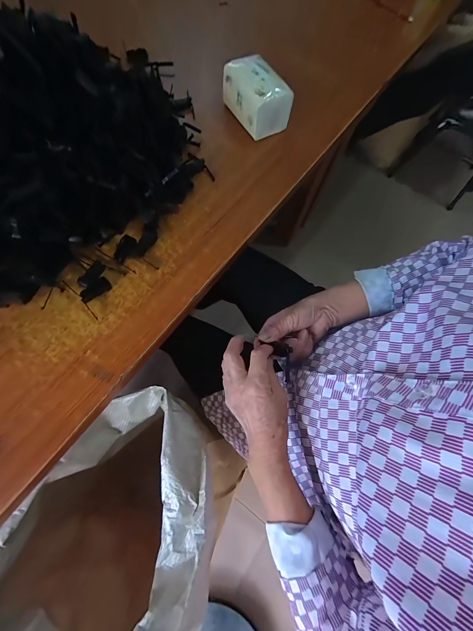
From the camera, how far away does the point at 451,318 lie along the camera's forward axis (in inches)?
8.29

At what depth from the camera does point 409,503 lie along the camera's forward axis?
0.17 m

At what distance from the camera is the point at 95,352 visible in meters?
0.36

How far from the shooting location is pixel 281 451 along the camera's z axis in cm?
29.0

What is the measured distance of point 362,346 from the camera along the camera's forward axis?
0.966 ft

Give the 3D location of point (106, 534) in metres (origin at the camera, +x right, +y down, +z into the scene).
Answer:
(-0.325, 0.547, 0.619)

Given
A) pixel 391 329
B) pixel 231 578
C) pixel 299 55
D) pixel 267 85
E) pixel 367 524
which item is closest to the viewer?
pixel 367 524

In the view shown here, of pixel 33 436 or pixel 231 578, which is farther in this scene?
pixel 231 578

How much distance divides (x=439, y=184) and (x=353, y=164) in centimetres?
44.9

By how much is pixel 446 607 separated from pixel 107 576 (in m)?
0.66

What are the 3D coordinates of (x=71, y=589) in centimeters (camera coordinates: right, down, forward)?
(-29.7, 49.3, 44.8)

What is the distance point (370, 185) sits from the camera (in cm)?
132.9

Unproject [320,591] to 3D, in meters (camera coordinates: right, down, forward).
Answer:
(0.081, 0.266, 0.240)

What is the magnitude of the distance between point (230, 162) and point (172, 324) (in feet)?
1.18

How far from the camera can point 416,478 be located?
17.3cm

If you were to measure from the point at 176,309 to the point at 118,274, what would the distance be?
0.12 meters

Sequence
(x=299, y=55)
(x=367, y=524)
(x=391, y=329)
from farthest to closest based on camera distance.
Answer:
(x=299, y=55) → (x=391, y=329) → (x=367, y=524)

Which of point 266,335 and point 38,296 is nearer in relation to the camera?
point 266,335

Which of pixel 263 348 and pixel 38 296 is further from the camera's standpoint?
pixel 38 296

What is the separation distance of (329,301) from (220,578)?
2.954 ft

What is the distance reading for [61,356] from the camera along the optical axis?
0.36 metres

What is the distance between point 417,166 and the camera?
1183 mm

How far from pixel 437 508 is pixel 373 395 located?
0.292 feet
